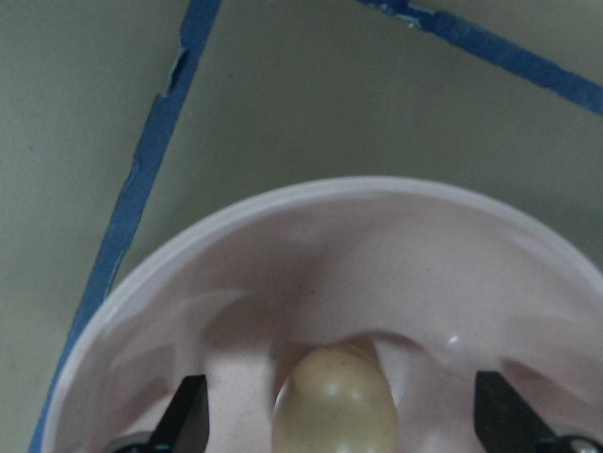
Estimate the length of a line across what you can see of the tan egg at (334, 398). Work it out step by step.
Actual span ≈ 3.9 cm
Edge pixels: (277, 398), (392, 398)
Span in the image = 392 - 277 = 115 px
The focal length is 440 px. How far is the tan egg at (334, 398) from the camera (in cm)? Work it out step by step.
Depth = focal length * actual span / span in the image = 440 * 3.9 / 115 = 14.9 cm
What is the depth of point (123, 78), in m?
0.154
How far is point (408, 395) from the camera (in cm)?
16.8
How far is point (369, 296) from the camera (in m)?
0.163
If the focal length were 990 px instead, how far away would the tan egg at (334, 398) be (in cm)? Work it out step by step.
Depth = focal length * actual span / span in the image = 990 * 3.9 / 115 = 33.6 cm
